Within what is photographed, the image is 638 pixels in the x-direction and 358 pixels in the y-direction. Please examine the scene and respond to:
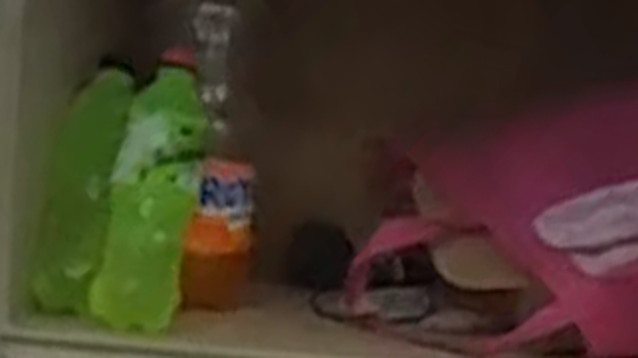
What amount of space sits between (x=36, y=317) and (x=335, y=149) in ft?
1.323

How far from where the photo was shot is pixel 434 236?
1.229 m

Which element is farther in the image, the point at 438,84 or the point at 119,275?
the point at 438,84

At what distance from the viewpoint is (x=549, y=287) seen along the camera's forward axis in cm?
114.4

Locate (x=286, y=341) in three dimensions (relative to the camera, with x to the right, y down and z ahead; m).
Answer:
(-0.027, 0.134, 1.310)

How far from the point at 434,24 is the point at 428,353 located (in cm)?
60.7

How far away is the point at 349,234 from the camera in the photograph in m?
1.515

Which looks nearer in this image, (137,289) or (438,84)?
(137,289)

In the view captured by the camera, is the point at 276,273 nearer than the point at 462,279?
No

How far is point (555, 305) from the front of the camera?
1162mm

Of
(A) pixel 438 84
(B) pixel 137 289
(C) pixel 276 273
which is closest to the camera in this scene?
(B) pixel 137 289

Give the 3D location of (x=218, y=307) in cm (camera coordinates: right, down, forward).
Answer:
(-8.4, 10.9, 134.1)

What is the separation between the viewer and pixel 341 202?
151.1 centimetres

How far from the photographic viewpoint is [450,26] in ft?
5.730

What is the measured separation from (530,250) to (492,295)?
2.69 inches

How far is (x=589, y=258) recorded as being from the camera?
121.4 cm

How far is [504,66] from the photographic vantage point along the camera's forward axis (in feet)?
5.612

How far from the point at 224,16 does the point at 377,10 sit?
1.709ft

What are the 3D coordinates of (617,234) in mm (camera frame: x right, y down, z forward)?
(235, 43, 1234)

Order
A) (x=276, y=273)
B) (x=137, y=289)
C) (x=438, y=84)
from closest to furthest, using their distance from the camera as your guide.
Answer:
1. (x=137, y=289)
2. (x=276, y=273)
3. (x=438, y=84)

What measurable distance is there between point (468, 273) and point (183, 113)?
0.824 feet

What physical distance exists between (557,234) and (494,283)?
0.300 feet

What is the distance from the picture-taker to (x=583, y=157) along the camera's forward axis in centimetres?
145.0
